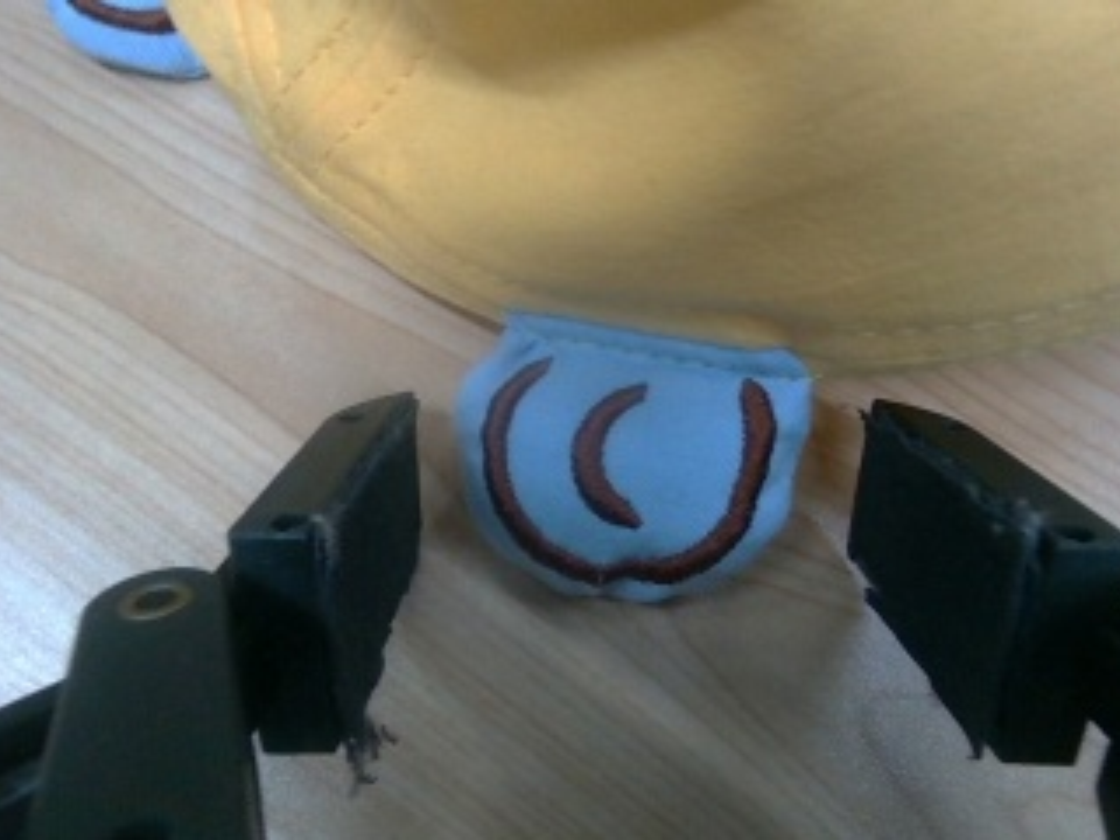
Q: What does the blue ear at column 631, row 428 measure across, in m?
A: Around 0.041 m.
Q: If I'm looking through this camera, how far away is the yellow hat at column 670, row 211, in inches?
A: Around 3.1 in.
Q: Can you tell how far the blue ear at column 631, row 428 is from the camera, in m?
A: Around 0.092 m.
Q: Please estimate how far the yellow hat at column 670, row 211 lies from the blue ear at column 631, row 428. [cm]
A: Around 2.6 cm.
